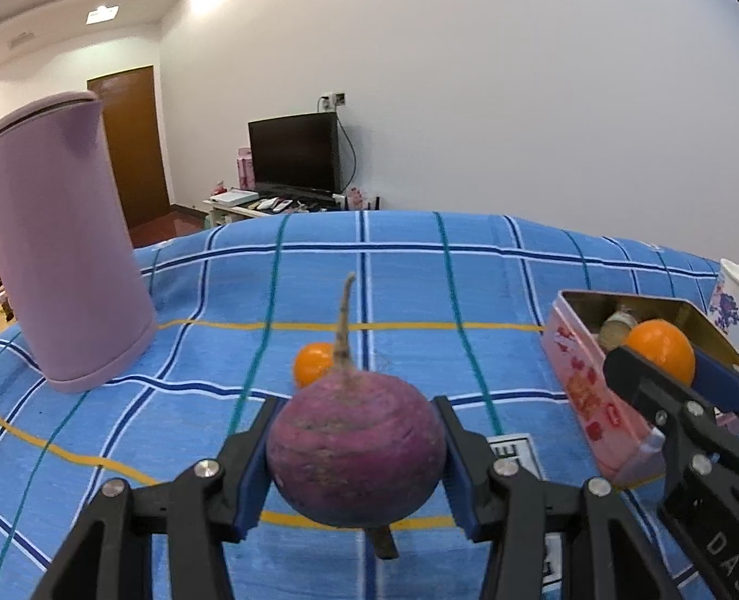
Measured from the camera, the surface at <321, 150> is 1.6 meters away.
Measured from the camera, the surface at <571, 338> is 0.2 meters away.
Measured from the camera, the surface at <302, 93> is 1.7 meters away.
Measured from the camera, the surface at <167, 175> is 3.5 meters away.
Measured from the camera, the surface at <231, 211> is 2.0 meters away.
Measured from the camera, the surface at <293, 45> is 1.6 meters away.
